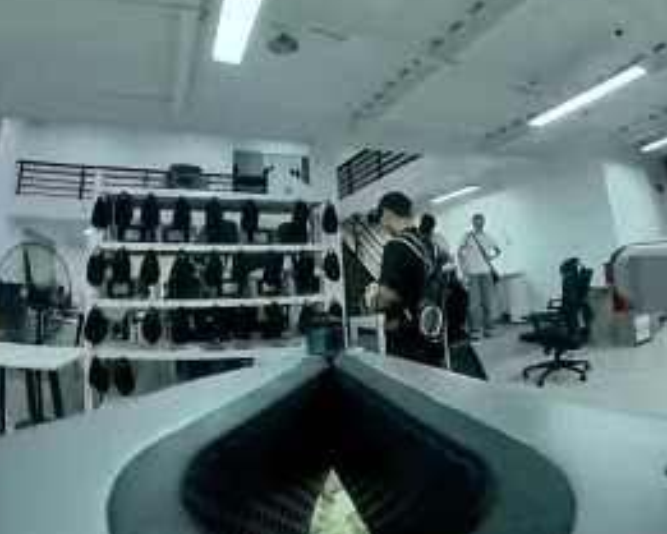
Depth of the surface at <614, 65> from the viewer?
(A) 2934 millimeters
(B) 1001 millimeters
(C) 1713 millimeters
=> A
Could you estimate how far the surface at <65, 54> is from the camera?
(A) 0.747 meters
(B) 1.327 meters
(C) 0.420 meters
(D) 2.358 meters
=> D
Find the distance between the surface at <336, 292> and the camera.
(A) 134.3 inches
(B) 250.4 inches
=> A
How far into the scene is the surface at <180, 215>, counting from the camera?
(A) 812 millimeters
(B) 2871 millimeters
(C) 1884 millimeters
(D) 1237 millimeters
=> B
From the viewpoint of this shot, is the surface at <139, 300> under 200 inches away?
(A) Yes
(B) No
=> A
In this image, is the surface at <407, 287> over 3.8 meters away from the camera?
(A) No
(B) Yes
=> A
